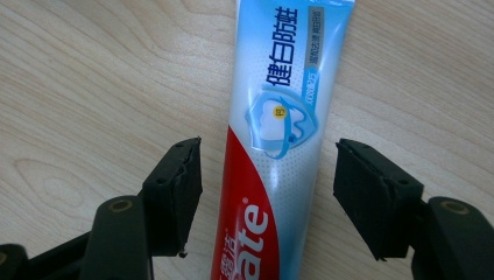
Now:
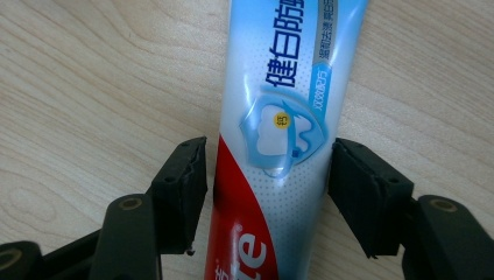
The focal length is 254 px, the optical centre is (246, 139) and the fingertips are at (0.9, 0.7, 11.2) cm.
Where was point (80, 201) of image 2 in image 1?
[105, 188]
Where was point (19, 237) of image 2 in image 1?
[51, 222]
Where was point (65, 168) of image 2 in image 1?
[93, 159]
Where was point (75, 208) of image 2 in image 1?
[100, 194]
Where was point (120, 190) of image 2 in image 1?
[140, 178]
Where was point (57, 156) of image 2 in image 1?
[86, 149]
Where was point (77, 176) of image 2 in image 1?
[103, 167]
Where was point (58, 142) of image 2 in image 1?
[88, 137]
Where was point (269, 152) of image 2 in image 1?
[269, 137]
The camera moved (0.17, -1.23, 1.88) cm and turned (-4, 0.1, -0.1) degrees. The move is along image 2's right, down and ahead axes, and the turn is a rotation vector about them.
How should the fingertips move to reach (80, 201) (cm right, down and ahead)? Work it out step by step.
In image 1: (105, 188)
Lens distortion: small
Corrected for the turn = (105, 188) rotated by (4, -0.1, 0.1) degrees = (106, 170)
Parallax in y = 170 - 201 = -31 px
Pixels from centre = 170 - 139 = 31 px
Depth = (focal length × move down - pixels from centre × move ahead) / parallax = (254 × (-1.23) - 31 × 1.88) / (-31) = (-312.42 - 58.28) / (-31) = -370.7 / (-31) = 12.0 cm
Right of the camera = (x - centre x) × depth / focal length = (80 - 246) × 12.0 / 254 = -7.8 cm
Down from the camera = (y - centre y) × depth / focal length = (201 - 139) × 12.0 / 254 = 2.9 cm
Offset = (right, down, depth) - fingertips = (-7.8, 2.9, 12.0) - (0.9, 0.7, 11.2) = (-8.7, 2.2, 0.8) cm
Between the fingers? no
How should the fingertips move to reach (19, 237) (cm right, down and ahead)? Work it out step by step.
In image 1: (51, 222)
Lens distortion: small
Corrected for the turn = (51, 222) rotated by (4, -0.1, 0.1) degrees = (54, 203)
Parallax in x = 54 - 19 = 35 px
Pixels from centre = 54 - 246 = -192 px
Depth = (focal length × move right - pixels from centre × move ahead) / parallax = (254 × 0.17 - (-192) × 1.88) / 35 = (43.18 - (-360.96)) / 35 = 404.14 / 35 = 11.5 cm
Right of the camera = (x - centre x) × depth / focal length = (19 - 246) × 11.5 / 254 = -10.3 cm
Down from the camera = (y - centre y) × depth / focal length = (237 - 139) × 11.5 / 254 = 4.4 cm
Offset = (right, down, depth) - fingertips = (-10.3, 4.4, 11.5) - (0.9, 0.7, 11.2) = (-11.2, 3.7, 0.3) cm
Between the fingers? no
